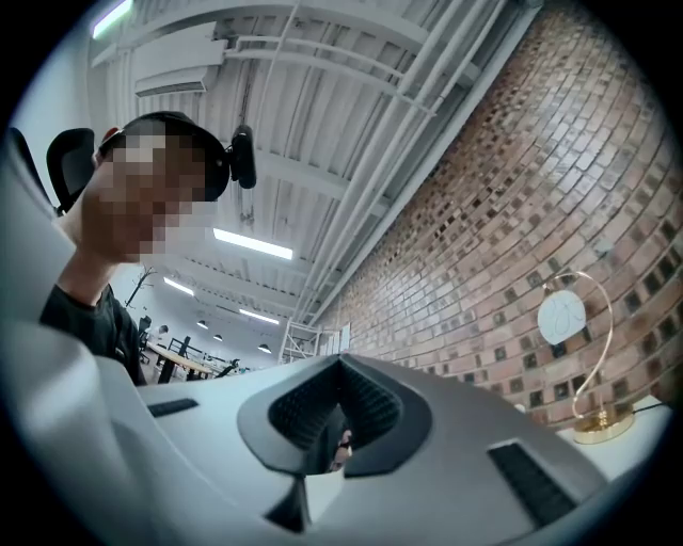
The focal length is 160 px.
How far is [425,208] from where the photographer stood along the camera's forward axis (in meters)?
1.10

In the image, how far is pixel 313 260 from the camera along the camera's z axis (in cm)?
312.2

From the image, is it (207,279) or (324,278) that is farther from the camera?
(207,279)

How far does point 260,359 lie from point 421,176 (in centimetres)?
548.0

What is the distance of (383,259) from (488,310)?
1074 mm

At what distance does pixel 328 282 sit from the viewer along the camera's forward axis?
3092 millimetres

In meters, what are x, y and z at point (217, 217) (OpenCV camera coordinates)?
(-2.232, -0.981, 2.443)

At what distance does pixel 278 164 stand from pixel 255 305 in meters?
4.15

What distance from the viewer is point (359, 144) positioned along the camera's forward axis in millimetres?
1526

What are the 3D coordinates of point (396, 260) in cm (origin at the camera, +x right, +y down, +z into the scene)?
(46.9, -8.4, 129.4)

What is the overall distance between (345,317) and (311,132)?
224.8 centimetres

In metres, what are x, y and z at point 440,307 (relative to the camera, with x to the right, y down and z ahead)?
(0.512, 0.188, 0.736)

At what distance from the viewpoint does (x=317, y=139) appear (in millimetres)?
1514

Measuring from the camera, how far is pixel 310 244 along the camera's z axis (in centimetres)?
279.3

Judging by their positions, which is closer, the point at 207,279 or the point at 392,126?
the point at 392,126

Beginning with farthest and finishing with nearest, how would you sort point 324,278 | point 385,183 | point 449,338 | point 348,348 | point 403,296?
1. point 324,278
2. point 348,348
3. point 385,183
4. point 403,296
5. point 449,338

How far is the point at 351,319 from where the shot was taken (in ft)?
5.91

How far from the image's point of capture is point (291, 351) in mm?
2576

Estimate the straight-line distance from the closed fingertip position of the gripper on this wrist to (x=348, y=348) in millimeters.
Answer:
1686

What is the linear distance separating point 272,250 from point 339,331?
56.14 inches

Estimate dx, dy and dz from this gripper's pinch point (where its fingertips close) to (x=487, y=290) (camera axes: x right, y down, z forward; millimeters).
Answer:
(607, 28, 414)

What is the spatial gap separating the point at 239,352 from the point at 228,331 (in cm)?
74.2

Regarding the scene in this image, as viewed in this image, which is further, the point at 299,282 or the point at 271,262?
the point at 299,282

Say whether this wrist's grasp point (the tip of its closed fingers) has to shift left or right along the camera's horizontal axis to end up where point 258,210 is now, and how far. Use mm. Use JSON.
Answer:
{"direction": "left", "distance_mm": 1272}

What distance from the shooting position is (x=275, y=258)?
293.6 centimetres

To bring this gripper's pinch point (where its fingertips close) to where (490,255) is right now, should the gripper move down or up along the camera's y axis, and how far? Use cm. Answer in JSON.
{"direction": "up", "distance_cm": 11.9}

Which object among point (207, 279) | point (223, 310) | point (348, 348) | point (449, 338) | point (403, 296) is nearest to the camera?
point (449, 338)
